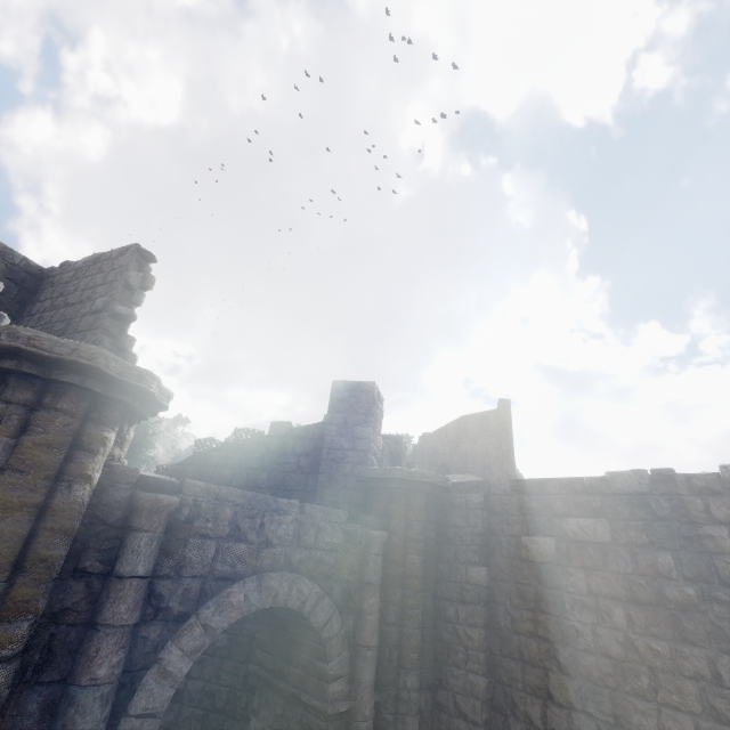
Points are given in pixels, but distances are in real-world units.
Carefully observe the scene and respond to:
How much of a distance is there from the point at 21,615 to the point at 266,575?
304cm

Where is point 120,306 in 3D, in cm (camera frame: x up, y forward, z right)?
(123, 767, -514)

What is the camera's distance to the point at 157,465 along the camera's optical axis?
11188 millimetres

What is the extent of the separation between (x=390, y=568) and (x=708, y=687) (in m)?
4.96

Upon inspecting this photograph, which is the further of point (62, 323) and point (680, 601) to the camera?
point (62, 323)

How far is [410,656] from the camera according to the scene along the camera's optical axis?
706 centimetres

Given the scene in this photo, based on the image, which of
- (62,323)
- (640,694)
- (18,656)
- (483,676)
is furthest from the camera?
(62,323)

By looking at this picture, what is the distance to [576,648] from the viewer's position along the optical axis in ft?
20.1

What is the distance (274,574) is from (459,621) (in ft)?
13.5

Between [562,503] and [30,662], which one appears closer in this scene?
[30,662]

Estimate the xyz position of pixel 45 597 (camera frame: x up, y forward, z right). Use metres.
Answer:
(-2.43, 3.82, -3.35)

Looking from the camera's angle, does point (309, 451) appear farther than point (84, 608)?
Yes

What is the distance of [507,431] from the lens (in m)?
41.2

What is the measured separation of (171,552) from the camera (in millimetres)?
4918

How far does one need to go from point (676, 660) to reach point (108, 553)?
26.0ft

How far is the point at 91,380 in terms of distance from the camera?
13.9ft

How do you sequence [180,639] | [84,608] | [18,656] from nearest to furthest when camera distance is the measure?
[18,656], [84,608], [180,639]

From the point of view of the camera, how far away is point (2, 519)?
356 cm

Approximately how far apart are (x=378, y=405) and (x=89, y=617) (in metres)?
7.61

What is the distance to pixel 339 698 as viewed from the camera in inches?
243

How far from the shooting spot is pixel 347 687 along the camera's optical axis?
21.0 ft

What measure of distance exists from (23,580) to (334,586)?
4.64 m

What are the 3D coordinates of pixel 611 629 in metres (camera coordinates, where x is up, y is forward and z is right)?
(-4.27, 5.90, 3.99)
